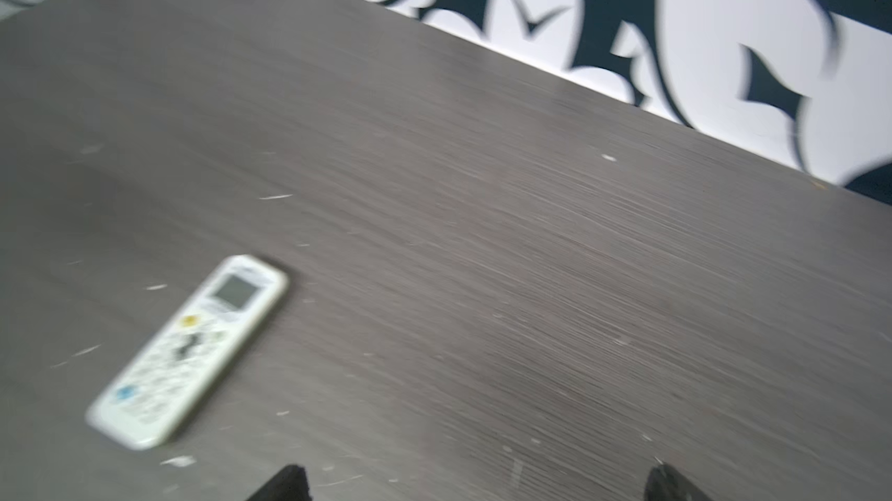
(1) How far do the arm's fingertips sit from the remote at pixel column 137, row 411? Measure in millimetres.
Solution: 256 millimeters
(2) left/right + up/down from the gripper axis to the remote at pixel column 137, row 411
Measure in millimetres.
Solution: 217 millimeters left and 84 millimeters down
